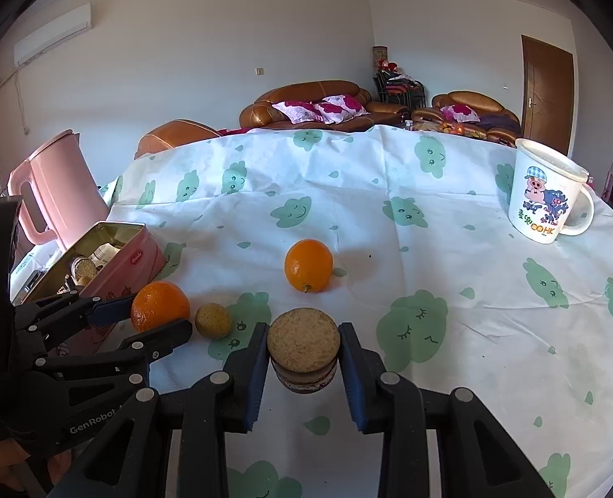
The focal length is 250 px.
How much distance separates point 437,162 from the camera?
289 millimetres

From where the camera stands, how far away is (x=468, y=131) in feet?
5.409

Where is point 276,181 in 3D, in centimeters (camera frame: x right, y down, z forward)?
(-4.2, -9.6, 34.6)

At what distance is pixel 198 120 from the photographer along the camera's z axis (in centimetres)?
214.6

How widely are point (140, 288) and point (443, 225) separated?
31.0 centimetres

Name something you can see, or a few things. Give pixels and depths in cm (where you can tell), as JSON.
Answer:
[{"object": "tin box", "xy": [108, 269], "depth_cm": 17.2}, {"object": "table", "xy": [381, 196], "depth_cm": 28.7}, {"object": "pink kettle", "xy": [57, 188]}, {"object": "white cartoon mug", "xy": [545, 192]}, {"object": "orange", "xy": [160, 305], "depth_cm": 14.5}]

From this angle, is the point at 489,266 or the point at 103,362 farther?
the point at 489,266

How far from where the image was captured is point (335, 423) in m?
0.108

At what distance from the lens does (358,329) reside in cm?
15.2

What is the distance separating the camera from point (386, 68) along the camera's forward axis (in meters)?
3.117

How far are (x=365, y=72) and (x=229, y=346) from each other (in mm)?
4496

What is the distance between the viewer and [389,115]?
108.82 inches

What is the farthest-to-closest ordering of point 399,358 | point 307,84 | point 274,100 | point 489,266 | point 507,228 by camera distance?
point 307,84 > point 274,100 > point 507,228 > point 489,266 > point 399,358

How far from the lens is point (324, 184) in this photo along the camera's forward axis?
1.067 ft

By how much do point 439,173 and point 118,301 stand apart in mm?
371

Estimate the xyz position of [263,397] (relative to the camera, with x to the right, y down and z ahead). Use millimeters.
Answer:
(-24, 85, 125)

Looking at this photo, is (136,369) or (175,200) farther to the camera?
(175,200)

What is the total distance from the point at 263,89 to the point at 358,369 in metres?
3.095
